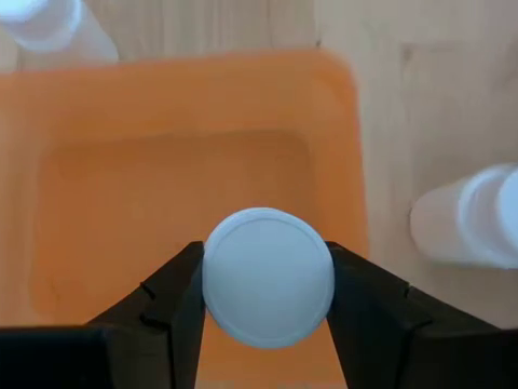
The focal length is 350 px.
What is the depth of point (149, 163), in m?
0.21
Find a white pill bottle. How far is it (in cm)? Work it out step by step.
Pixel: (270, 277)
Opposite edges: (268, 209), (268, 347)
Apparent size = 347 - 209 = 138 px
True size ≈ 3.8 cm
Depth = focal length · true size / apparent size = 350 · 3.8 / 138 = 9.6 cm
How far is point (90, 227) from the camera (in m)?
0.21
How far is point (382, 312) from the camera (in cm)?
6.7
